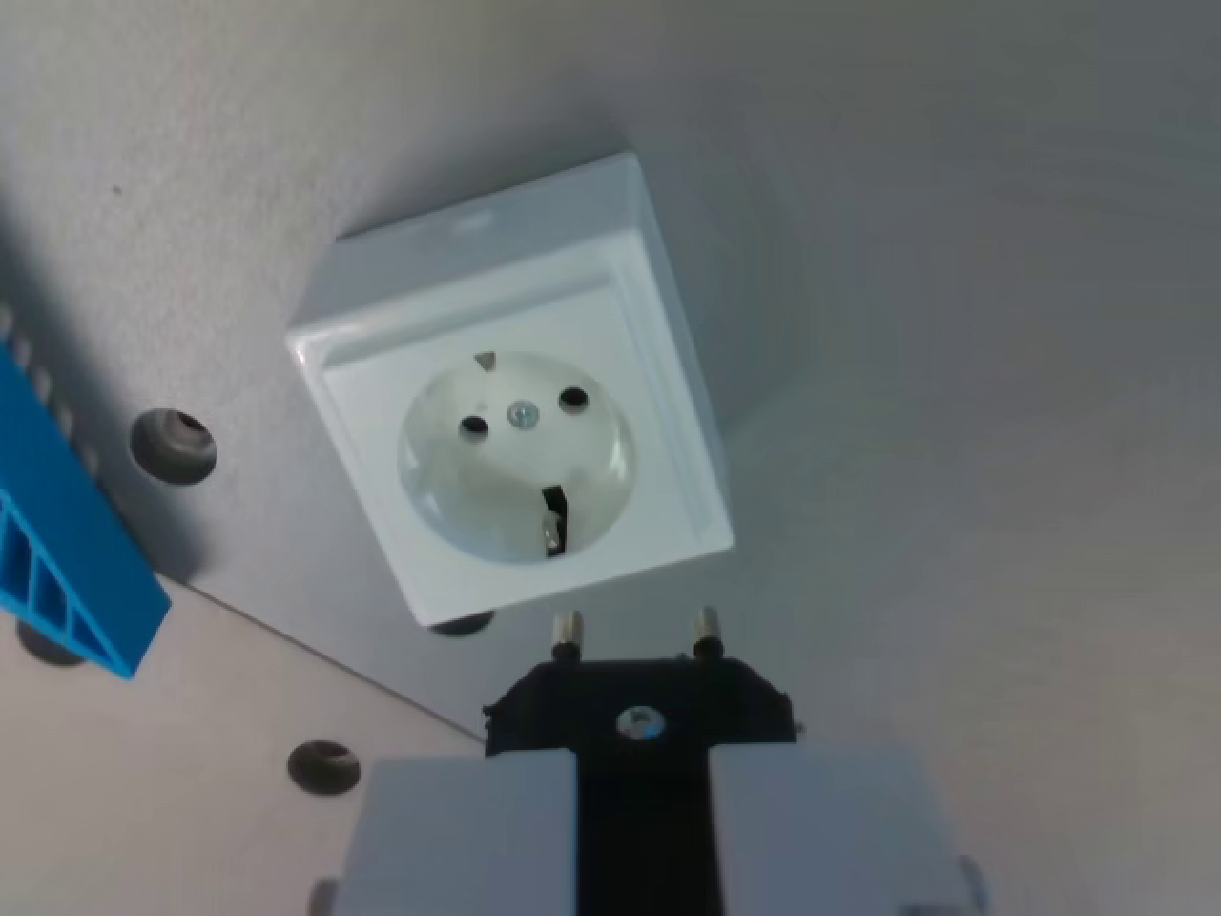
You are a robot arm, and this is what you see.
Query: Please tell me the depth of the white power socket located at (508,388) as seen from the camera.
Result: 20.6 cm or so.
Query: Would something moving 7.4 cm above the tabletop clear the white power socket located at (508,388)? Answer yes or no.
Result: Yes.
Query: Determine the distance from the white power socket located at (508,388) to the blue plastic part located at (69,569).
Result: Around 9.5 cm, point to point.
